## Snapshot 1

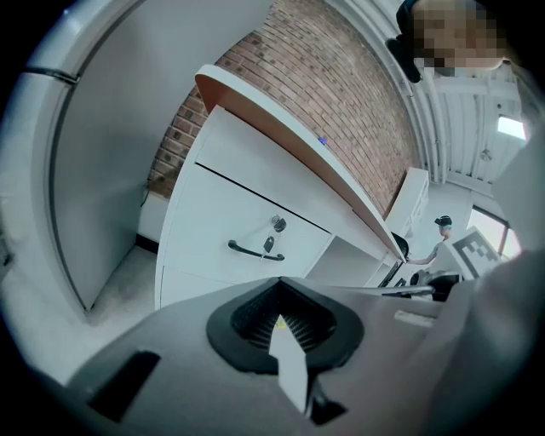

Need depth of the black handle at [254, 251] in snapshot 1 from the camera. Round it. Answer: ~22 cm
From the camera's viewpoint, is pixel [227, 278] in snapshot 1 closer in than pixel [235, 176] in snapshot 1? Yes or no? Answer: no
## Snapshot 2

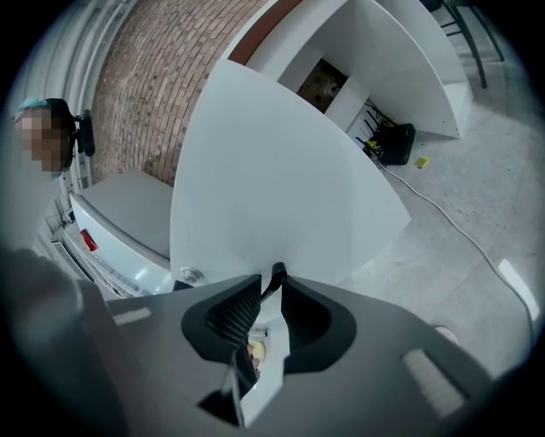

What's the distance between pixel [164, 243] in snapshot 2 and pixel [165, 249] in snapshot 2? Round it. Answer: ~4 cm
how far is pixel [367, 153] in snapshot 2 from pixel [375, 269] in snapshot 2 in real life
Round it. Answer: ~67 cm
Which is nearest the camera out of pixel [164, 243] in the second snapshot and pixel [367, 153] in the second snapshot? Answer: pixel [164, 243] in the second snapshot
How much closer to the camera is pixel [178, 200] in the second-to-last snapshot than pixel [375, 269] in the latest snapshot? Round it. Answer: 27 cm
